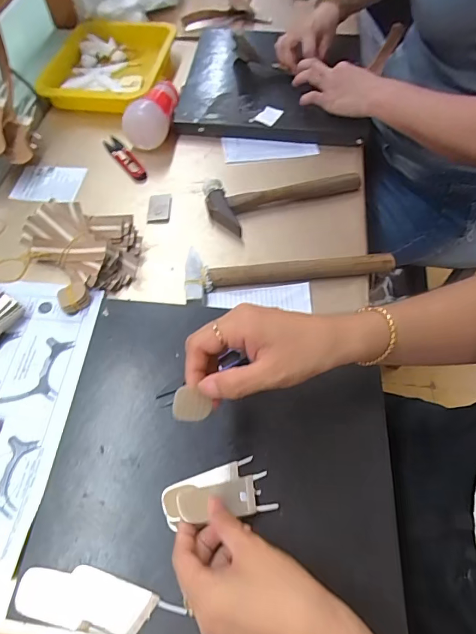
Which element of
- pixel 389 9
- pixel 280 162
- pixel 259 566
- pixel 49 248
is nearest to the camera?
pixel 259 566

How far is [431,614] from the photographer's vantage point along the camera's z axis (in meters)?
0.351

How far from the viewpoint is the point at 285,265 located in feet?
1.617

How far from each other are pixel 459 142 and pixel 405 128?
0.090 m

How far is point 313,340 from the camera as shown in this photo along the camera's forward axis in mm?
291

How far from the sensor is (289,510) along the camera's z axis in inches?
13.84

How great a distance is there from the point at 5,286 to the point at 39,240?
0.069 m

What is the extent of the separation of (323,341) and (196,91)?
0.566 meters

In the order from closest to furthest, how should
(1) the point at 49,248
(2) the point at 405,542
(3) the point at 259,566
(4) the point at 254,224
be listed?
(3) the point at 259,566
(2) the point at 405,542
(1) the point at 49,248
(4) the point at 254,224

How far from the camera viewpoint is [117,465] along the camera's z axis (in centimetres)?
36.4

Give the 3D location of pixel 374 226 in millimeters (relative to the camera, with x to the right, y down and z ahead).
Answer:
(238, -159, 729)

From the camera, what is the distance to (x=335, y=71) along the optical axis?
602 millimetres

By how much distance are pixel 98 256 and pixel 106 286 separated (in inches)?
1.48

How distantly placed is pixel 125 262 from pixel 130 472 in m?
0.245

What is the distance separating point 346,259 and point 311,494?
0.272 metres

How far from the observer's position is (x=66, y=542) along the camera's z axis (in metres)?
0.331

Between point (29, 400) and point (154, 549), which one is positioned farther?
point (29, 400)

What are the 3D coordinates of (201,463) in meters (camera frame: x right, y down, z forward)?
(-0.034, 0.133, 0.368)

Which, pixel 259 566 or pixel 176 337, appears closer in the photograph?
pixel 259 566

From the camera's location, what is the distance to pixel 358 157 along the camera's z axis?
0.640m

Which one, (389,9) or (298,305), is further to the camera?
(389,9)

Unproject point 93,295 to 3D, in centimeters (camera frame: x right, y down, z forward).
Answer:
(-17.2, -2.5, 48.0)

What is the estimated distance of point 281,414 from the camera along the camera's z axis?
0.390 metres
